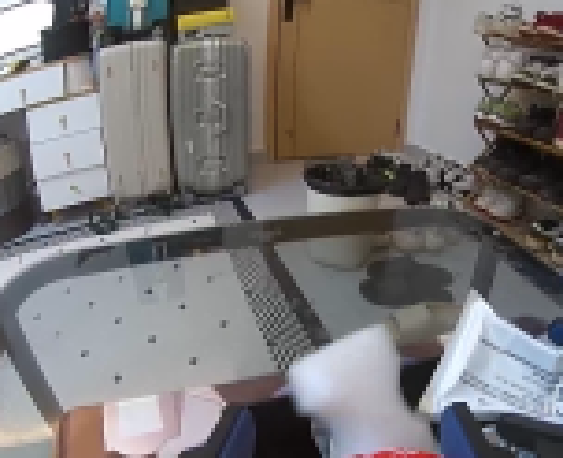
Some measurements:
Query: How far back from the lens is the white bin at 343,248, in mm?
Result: 496
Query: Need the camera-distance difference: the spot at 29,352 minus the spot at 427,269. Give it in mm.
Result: -127
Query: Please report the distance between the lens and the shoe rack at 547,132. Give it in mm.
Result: 1301
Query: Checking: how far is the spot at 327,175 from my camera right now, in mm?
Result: 1340
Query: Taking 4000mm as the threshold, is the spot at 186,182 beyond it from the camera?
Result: No.
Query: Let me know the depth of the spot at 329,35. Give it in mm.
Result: 2182
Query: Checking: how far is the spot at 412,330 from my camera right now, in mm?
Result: 339
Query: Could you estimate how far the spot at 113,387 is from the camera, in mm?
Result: 286
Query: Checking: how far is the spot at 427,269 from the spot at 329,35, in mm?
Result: 2114
